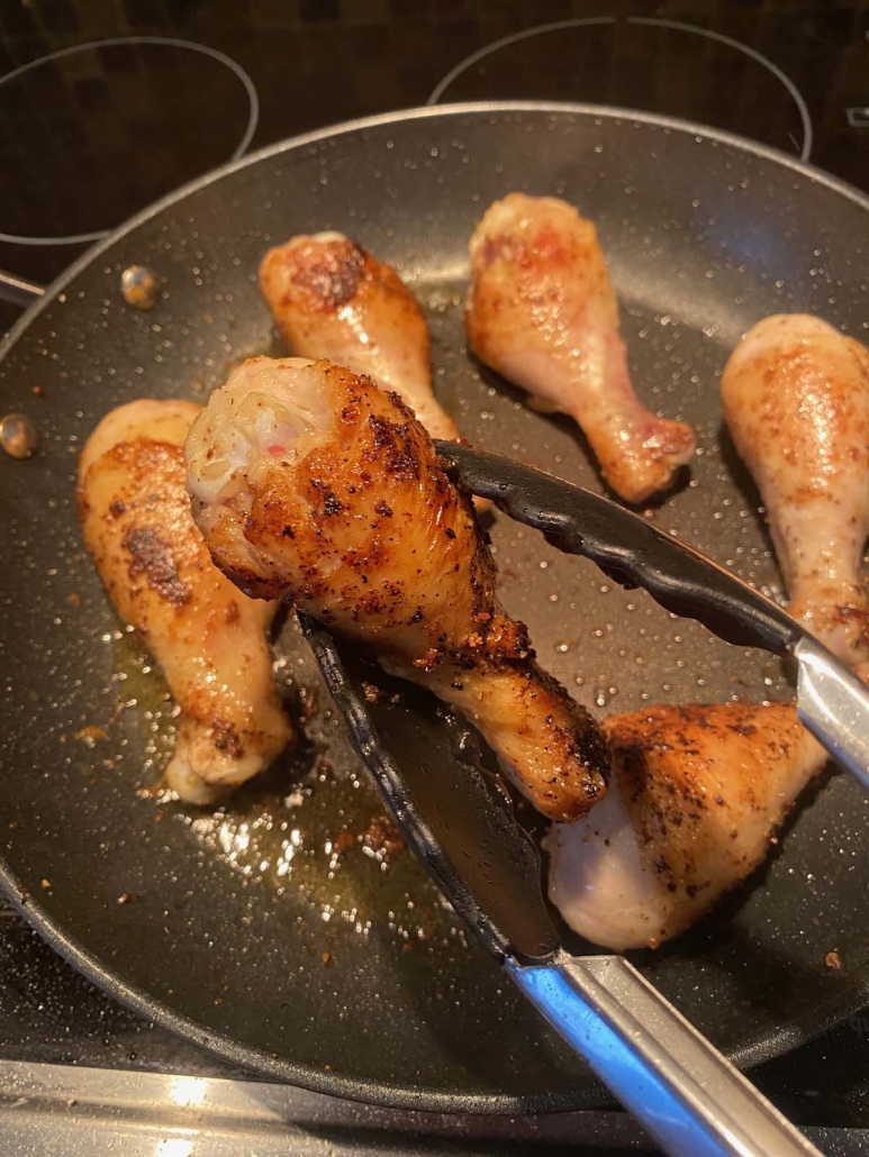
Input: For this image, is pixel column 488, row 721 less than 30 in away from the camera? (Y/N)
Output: Y
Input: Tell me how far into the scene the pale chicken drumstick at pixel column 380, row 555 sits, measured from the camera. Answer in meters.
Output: 0.268 m
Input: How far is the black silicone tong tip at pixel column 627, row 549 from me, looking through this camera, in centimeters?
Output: 25.6 cm
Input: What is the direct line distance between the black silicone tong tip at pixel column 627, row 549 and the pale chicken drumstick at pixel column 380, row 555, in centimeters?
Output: 5.3 cm
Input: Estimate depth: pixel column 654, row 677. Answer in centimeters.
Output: 34.4 cm
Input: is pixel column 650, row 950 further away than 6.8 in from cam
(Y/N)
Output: Y
